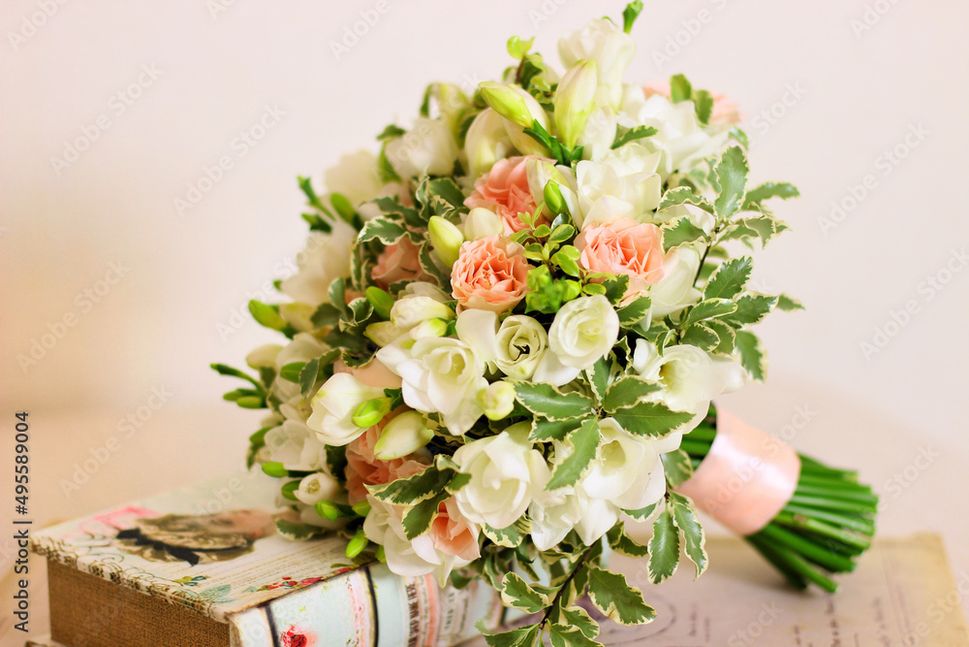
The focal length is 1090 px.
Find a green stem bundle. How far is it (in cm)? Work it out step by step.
Location: (809, 518)
Opposite edges: (691, 433), (859, 555)
Size in the image = √((859 - 691)² + (555 - 433)²) = 208 px
Actual size ≈ 10.8 cm
Distance from the camera = focal length · actual size / size in the image = 1090 · 10.8 / 208 = 56.6 cm
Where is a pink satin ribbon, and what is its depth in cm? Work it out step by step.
Location: (743, 476)
Opposite edges: (725, 525), (761, 431)
Size in the image = √((761 - 725)² + (525 - 431)²) = 101 px
Actual size ≈ 4.9 cm
Distance from the camera = focal length · actual size / size in the image = 1090 · 4.9 / 101 = 52.9 cm
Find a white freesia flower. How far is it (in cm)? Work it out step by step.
Location: (415, 548)
Opposite edges: (363, 523), (466, 565)
Size in the image = √((466 - 363)² + (565 - 523)²) = 111 px
Actual size ≈ 4.4 cm
Distance from the camera = focal length · actual size / size in the image = 1090 · 4.4 / 111 = 43.2 cm
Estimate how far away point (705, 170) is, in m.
0.48
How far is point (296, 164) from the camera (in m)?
0.75
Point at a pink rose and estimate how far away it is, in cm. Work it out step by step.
Location: (719, 105)
Opposite edges: (643, 87), (742, 116)
Size in the image = √((742 - 643)² + (116 - 87)²) = 103 px
Actual size ≈ 4.9 cm
Distance from the camera = focal length · actual size / size in the image = 1090 · 4.9 / 103 = 51.9 cm
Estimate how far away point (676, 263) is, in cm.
42.8
